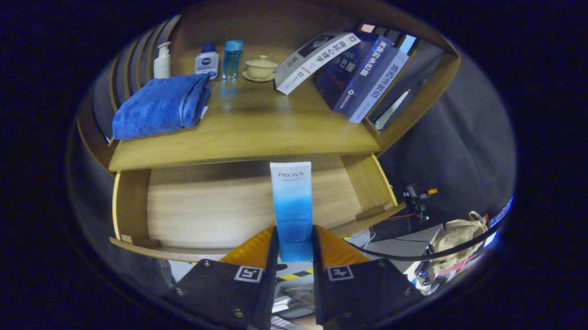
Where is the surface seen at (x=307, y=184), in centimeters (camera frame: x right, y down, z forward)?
(1.2, 2.0, 13.5)

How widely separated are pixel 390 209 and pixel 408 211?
0.898 m

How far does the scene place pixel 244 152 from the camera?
199mm

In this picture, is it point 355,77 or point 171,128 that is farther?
point 355,77

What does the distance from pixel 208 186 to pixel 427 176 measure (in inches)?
46.11

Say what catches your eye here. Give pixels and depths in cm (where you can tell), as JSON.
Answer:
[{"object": "drawer", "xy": [204, 207], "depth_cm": 24.1}, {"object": "tube", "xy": [291, 209], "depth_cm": 13.3}, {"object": "small lidded cup", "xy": [260, 68], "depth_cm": 28.0}, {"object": "leaning books", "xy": [349, 74], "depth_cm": 24.7}, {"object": "worktop", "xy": [255, 132], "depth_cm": 22.6}, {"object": "blue towel", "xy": [160, 106]}]

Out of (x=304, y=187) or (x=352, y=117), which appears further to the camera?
(x=352, y=117)

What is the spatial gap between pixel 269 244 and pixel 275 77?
1.334 feet

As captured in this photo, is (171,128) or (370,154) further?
(370,154)

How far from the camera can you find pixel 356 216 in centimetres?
31.9

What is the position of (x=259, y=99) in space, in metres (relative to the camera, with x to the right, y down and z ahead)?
(-0.071, -0.153, 0.281)

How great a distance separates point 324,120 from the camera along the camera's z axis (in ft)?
0.965

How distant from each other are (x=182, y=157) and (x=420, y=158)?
120.6cm

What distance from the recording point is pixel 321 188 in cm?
33.3

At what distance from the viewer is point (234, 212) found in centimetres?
25.5

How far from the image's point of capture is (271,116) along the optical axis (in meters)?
0.259

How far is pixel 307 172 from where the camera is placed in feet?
0.441

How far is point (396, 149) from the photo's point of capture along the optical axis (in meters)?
0.962
